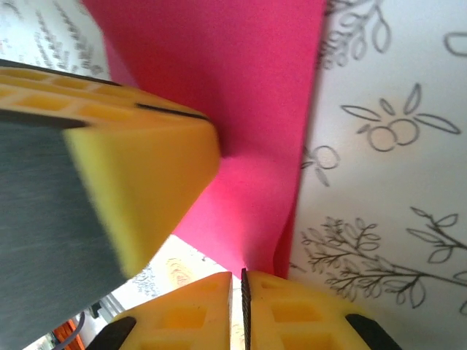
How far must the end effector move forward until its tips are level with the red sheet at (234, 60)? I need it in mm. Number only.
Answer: 7
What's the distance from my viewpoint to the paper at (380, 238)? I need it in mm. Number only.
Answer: 62
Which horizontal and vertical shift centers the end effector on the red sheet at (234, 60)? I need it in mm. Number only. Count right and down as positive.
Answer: -1, -68
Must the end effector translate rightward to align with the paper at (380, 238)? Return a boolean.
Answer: true
